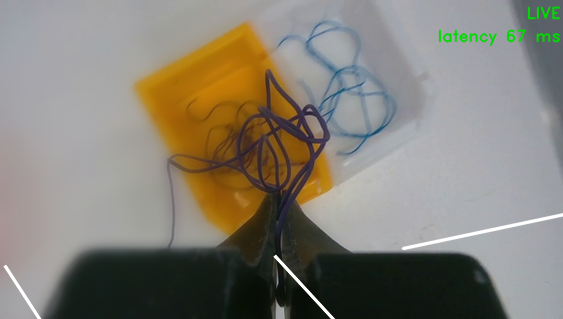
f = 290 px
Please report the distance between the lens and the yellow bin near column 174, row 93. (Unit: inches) Approx. 11.5 in
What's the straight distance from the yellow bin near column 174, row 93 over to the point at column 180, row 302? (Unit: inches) Approx. 11.4 in
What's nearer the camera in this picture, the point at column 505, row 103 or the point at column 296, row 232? The point at column 296, row 232
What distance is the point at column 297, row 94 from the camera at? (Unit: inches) Approx. 13.2 in
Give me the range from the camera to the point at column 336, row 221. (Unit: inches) Approx. 13.3 in
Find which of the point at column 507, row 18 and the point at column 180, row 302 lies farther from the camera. The point at column 507, row 18
